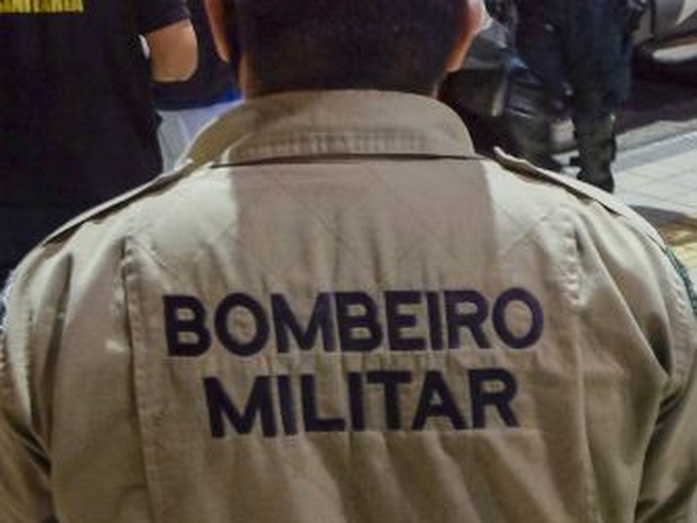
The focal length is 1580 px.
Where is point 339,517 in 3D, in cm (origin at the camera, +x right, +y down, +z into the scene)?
(-1, 24, 149)

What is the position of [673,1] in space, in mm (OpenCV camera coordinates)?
(1717, -1377, 8308)

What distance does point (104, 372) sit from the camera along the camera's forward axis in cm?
149

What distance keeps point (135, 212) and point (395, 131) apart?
0.27 metres

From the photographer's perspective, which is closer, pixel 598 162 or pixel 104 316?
pixel 104 316

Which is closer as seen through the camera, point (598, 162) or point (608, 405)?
point (608, 405)

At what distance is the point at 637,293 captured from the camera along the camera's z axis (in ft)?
5.09

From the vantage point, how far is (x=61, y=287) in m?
1.54

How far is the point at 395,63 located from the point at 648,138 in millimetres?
6746

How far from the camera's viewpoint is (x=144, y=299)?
1486 millimetres

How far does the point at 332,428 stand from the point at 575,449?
24 centimetres

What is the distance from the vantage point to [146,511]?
151cm

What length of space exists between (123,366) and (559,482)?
0.43 metres

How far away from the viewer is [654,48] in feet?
27.6

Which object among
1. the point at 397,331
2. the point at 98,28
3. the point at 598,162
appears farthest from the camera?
the point at 598,162

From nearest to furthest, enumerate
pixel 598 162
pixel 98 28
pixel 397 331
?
pixel 397 331, pixel 98 28, pixel 598 162

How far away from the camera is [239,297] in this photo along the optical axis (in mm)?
1477

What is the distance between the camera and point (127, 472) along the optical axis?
1.51 meters

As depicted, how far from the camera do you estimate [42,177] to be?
12.2 feet

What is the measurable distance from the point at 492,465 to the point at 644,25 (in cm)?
700

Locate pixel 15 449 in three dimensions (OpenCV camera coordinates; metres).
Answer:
(-0.33, 0.19, 1.56)

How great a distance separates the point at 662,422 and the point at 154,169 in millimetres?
2356
